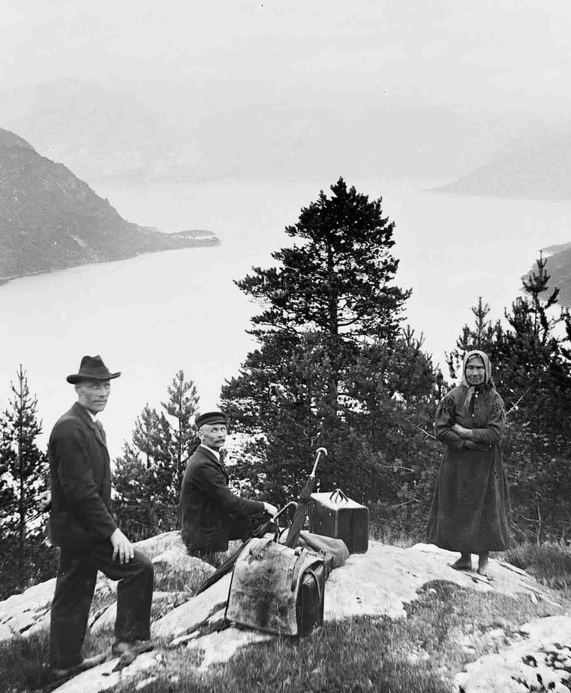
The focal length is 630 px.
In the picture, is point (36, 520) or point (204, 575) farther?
point (36, 520)

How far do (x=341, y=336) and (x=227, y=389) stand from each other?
12.6 feet

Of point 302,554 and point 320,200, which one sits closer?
point 302,554

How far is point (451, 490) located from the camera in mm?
5959

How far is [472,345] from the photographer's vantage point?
16838 mm

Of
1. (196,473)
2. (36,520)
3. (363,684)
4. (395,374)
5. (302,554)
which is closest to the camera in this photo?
(363,684)

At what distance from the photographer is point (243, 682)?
133 inches

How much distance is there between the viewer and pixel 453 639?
404 cm

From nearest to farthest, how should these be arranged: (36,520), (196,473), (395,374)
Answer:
1. (196,473)
2. (395,374)
3. (36,520)

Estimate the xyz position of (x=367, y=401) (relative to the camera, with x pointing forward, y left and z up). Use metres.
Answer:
(17.30, -2.26, -1.50)

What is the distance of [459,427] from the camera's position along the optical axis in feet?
18.9

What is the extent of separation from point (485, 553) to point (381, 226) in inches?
562

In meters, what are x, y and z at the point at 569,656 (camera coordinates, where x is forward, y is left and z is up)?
(3.46, -1.56, -1.70)

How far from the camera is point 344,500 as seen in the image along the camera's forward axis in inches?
231

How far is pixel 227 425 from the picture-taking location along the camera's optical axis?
761 inches

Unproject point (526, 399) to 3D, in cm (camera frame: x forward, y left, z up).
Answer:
(1360, -526, -116)

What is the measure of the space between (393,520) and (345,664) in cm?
1161

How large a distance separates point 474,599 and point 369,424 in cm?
1272

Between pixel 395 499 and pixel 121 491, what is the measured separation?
12.1 metres

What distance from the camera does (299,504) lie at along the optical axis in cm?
460

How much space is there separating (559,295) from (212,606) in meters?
21.7

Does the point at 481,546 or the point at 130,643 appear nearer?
the point at 130,643

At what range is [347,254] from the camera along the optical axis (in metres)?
18.7
